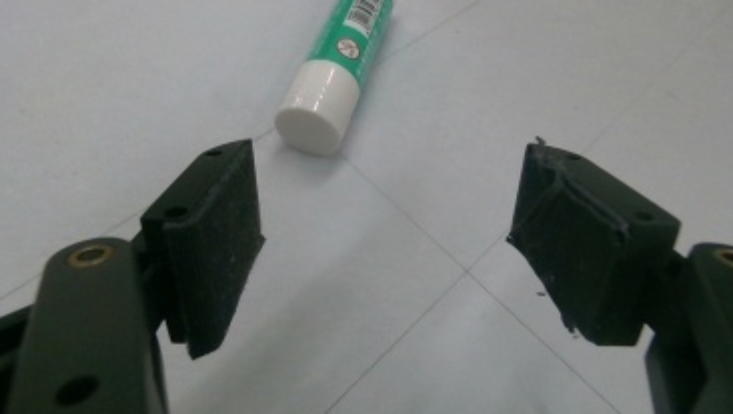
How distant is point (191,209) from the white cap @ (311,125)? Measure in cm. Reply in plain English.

Looks like 8.4 cm.

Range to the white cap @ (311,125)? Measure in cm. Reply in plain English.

Somewhere near 15.6 cm.

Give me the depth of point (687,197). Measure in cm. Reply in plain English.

Somewhere near 17.9 cm.

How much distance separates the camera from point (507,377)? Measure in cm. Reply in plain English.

About 13.7 cm.

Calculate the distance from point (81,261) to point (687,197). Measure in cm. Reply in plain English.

20.9 cm or so.

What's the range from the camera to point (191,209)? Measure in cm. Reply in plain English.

I'd say 7.8 cm.

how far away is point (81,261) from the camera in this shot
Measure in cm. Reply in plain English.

It's roughly 7.4 cm from the lens.

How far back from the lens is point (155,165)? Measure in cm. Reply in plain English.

Its depth is about 16.2 cm.

